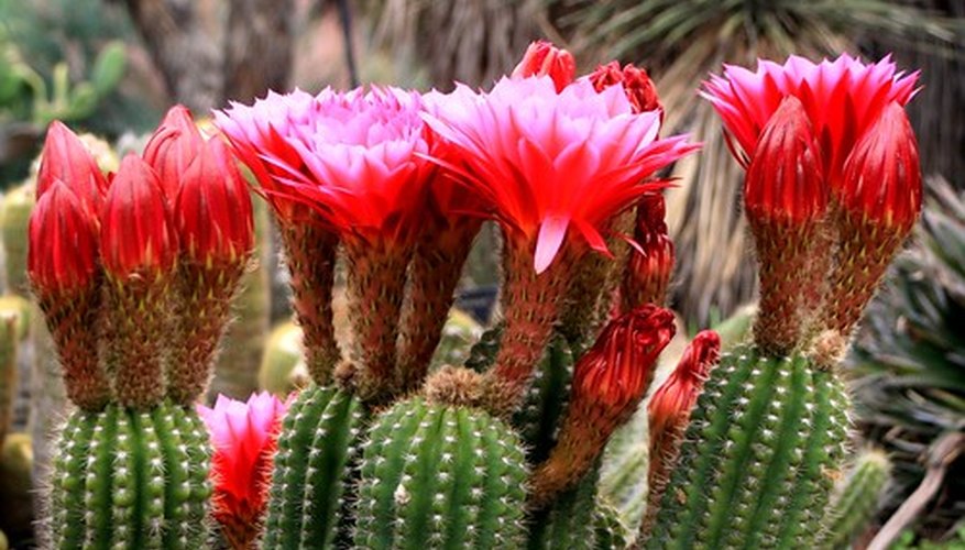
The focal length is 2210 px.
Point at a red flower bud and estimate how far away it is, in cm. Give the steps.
Location: (788, 226)
Edges: (786, 351), (790, 96)
Apparent span = √((790 - 786)² + (351 - 96)²) = 255 px
Physical span ≈ 10.0 cm
Depth = focal length × physical span / apparent span = 2210 × 10.0 / 255 = 86.7 cm
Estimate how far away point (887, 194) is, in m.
0.863
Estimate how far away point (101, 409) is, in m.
0.851
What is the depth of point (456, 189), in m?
0.855
